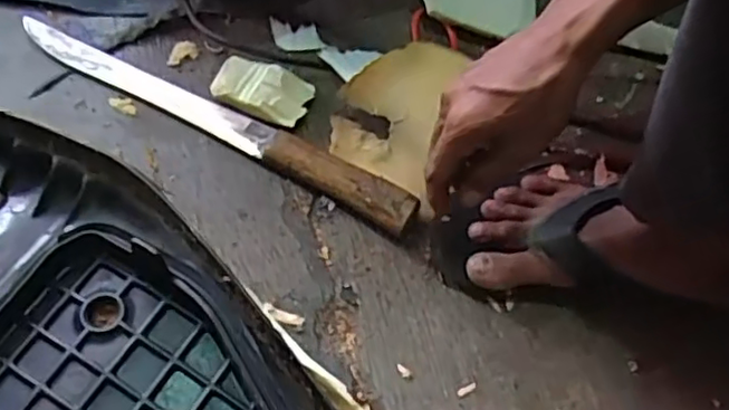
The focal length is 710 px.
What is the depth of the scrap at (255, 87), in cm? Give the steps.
Opposite edges: (216, 72), (307, 112)
True size ≈ 9.2 cm
Apparent size = √((307 − 216)² + (112 − 72)²) = 99 px
Distance = focal length × true size / apparent size = 710 × 9.2 / 99 = 66.0 cm
